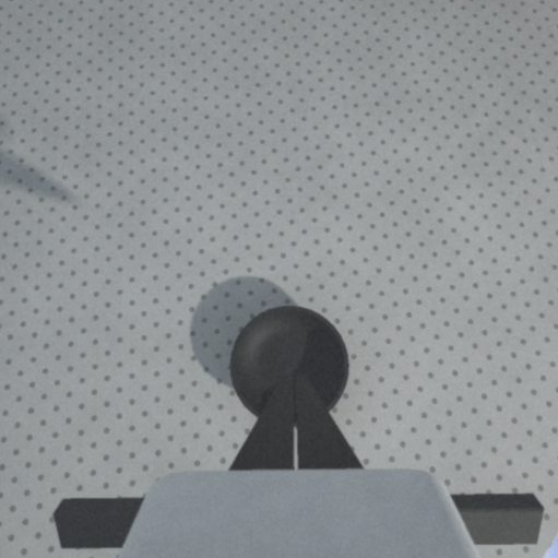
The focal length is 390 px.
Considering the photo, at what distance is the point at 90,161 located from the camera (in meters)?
0.322

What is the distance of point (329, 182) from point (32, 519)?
0.319 m

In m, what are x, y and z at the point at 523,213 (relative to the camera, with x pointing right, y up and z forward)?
(0.193, 0.052, 0.303)

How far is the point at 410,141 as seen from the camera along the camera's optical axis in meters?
0.319

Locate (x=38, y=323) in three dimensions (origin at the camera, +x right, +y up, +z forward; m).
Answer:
(-0.178, -0.033, 0.293)

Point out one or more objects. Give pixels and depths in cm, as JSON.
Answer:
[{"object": "bowl", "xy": [287, 354], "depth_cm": 28.0}]

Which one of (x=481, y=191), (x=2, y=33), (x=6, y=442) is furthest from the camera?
(x=2, y=33)

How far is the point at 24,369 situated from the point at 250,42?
0.321 metres

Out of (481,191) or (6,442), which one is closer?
(6,442)

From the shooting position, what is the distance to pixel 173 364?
28.4 cm

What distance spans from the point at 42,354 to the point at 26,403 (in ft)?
0.115

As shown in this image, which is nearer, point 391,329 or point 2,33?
point 391,329

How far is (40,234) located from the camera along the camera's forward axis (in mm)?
309

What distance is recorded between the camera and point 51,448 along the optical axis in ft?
0.898

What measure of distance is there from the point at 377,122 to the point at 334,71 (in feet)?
0.197

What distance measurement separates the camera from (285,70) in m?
0.337

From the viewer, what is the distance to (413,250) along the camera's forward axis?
298 millimetres

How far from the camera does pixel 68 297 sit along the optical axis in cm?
29.7
